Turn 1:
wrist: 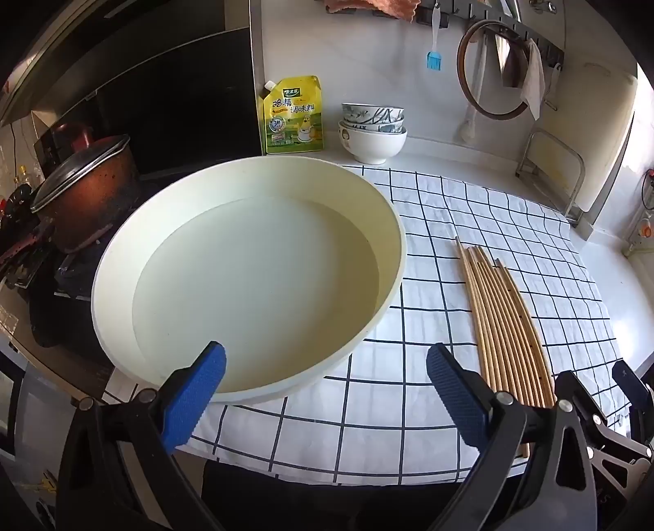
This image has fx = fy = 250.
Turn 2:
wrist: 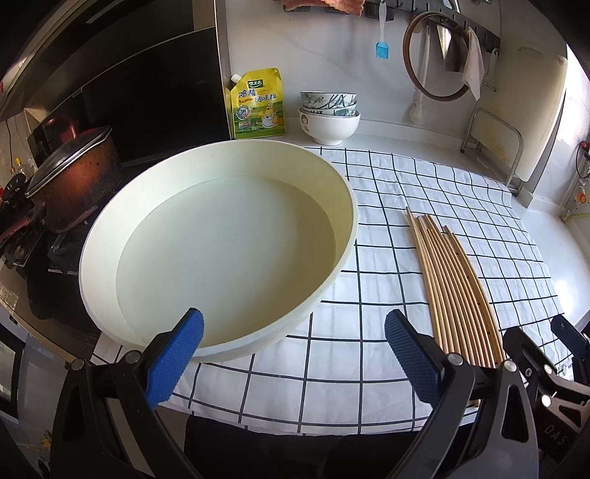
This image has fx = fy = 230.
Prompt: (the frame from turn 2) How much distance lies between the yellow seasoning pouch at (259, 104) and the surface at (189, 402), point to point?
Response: Around 56.1 cm

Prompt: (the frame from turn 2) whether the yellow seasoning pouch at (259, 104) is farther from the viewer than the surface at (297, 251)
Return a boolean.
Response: True

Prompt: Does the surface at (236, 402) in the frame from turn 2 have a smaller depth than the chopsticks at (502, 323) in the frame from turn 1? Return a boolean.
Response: True

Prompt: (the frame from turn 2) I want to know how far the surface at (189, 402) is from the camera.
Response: Around 14.2 cm

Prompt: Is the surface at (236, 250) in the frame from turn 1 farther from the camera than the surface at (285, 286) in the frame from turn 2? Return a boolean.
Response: True

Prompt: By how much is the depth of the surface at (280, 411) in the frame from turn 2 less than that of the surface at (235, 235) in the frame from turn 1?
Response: 12.7 cm

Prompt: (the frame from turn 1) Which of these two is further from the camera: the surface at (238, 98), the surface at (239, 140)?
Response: The surface at (239, 140)

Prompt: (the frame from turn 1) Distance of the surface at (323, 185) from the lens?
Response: Around 29.0 cm

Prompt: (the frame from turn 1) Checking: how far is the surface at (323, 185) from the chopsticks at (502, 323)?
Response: Around 26.1 cm

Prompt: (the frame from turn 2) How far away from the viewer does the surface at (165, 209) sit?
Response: Around 27.7 cm

